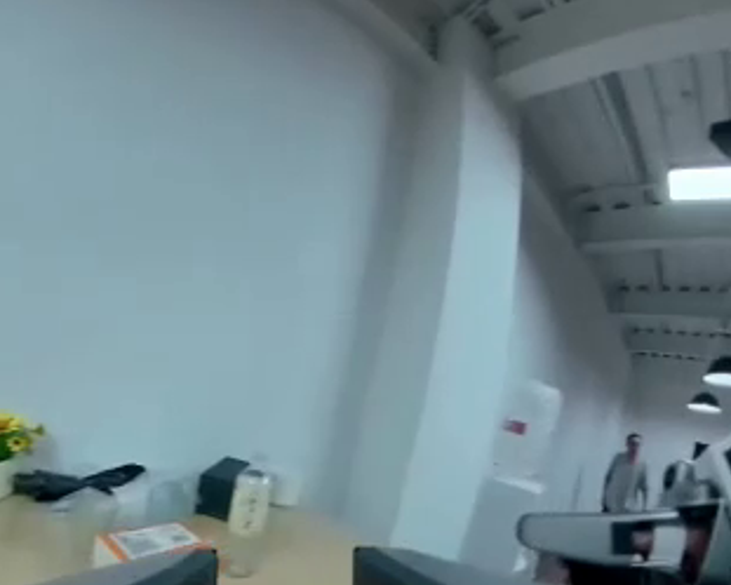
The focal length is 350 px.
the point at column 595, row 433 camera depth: 367.4 cm.
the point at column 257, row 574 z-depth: 46.6 cm.
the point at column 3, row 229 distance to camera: 55.9 cm.
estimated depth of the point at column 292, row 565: 53.2 cm.
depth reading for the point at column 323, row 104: 125.6 cm.
